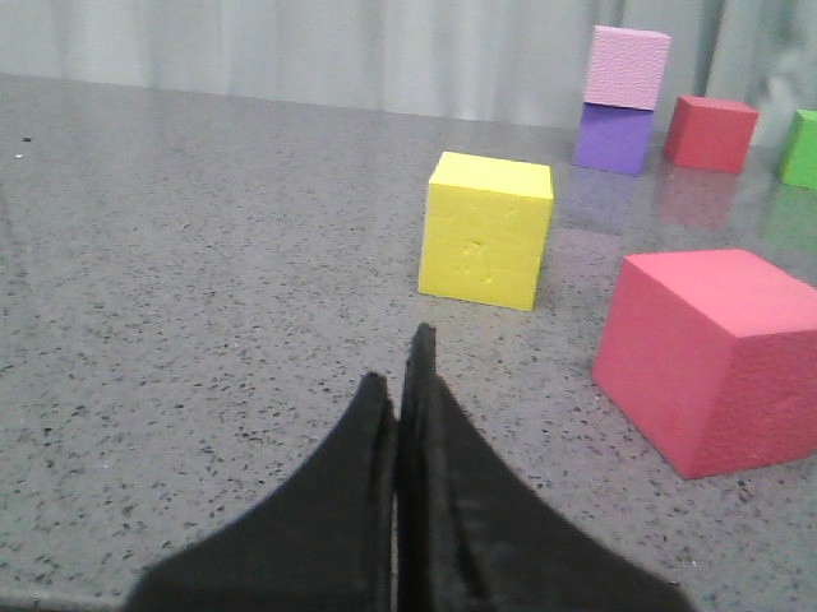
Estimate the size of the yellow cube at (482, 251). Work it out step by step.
Actual size ~ 8.1 cm
Opposite edges: (475, 302), (495, 159)
Size in pixels = sqrt((495 - 475)**2 + (302 - 159)**2) = 144 px
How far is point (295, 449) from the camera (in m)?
0.22
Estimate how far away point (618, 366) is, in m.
0.25
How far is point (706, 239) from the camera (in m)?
0.45
